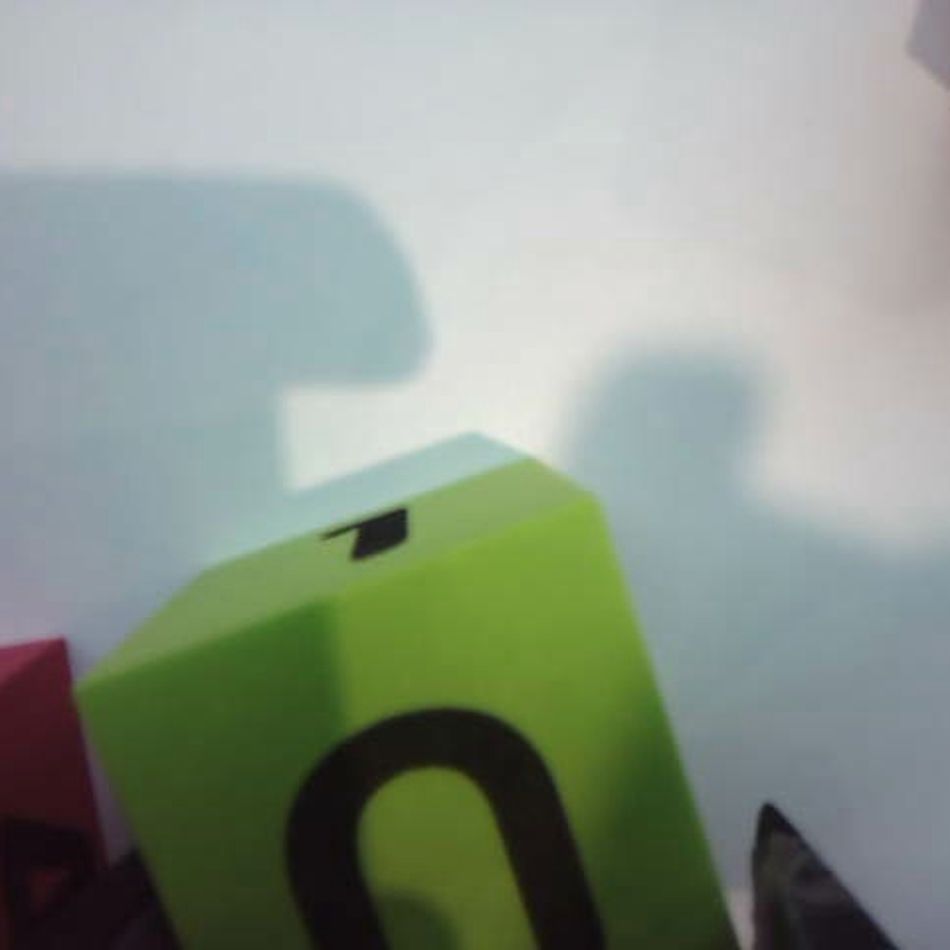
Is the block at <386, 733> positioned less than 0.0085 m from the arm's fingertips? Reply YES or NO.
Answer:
NO
